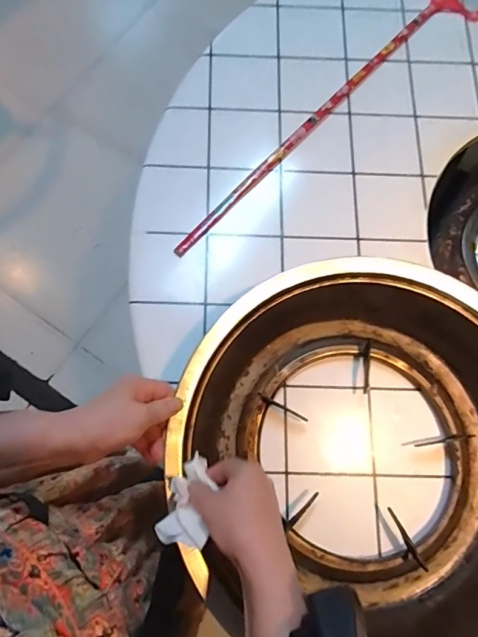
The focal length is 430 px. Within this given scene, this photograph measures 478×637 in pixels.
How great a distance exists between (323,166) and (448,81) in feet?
0.83

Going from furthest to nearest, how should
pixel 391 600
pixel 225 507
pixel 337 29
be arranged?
pixel 337 29
pixel 391 600
pixel 225 507

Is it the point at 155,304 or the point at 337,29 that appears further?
the point at 337,29

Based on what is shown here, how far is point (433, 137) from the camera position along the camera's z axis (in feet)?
2.04

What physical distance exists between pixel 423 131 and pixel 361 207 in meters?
0.16

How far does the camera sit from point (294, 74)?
641 mm

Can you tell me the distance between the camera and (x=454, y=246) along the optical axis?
2.237ft

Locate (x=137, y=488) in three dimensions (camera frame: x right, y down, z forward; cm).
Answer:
(-14.1, 23.7, 60.1)

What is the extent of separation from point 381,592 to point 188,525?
0.811ft

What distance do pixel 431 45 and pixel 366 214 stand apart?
1.034 ft

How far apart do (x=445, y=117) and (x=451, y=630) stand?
64.4 centimetres

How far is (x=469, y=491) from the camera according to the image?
1.651 ft

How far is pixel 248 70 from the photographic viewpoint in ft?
2.08

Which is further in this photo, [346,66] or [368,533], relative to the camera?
[346,66]

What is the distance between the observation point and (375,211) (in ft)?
1.93

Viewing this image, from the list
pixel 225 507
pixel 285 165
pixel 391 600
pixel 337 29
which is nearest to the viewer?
pixel 225 507

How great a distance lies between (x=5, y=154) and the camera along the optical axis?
5.015 feet

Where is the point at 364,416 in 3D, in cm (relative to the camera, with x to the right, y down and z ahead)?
(15.2, 11.9, 52.7)

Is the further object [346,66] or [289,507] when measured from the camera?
[346,66]

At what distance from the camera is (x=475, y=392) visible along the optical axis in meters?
0.53

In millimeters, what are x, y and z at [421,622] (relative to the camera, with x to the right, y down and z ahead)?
(186, 309, 447)

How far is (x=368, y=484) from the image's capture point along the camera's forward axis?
1.656ft

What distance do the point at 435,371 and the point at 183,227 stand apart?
1.221ft
